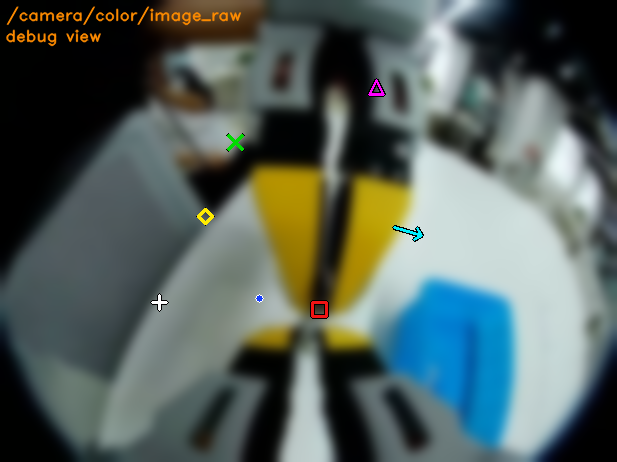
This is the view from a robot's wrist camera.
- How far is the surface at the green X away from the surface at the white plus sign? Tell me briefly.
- Estimated: 0.75 m.
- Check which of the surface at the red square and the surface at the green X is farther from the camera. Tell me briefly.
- The surface at the green X.
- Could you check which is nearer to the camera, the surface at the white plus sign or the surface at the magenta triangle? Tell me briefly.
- Going with the surface at the magenta triangle.
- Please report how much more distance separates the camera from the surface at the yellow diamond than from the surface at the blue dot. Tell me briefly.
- by 0.05 m
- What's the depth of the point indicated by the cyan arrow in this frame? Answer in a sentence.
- That's 0.24 m.
